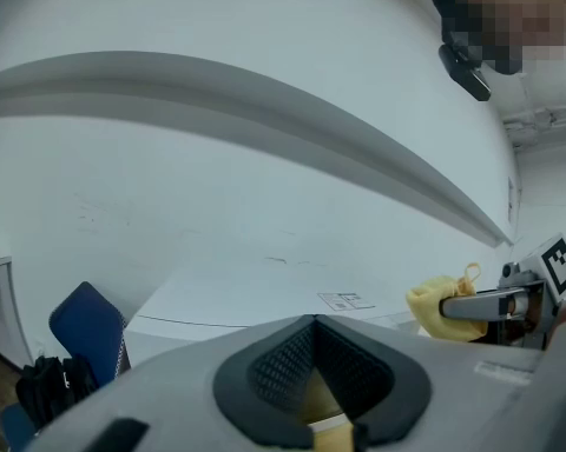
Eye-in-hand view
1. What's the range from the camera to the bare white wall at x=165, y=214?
20.5 in.
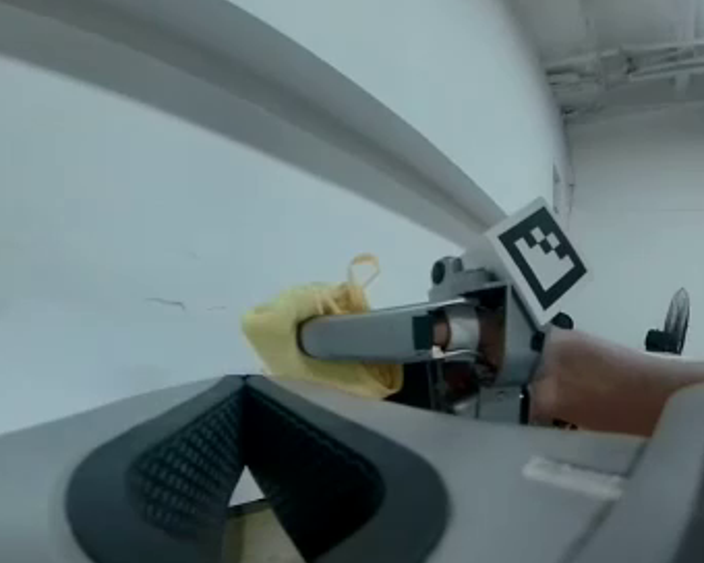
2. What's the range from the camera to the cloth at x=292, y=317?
7.8 in.
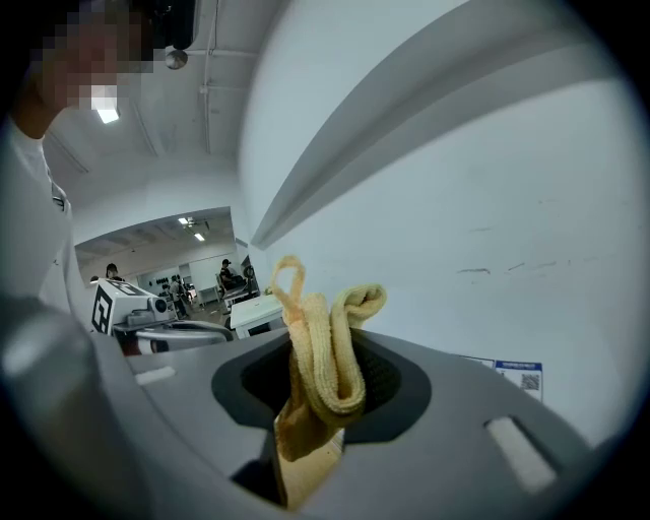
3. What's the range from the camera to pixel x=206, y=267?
198.0 in.
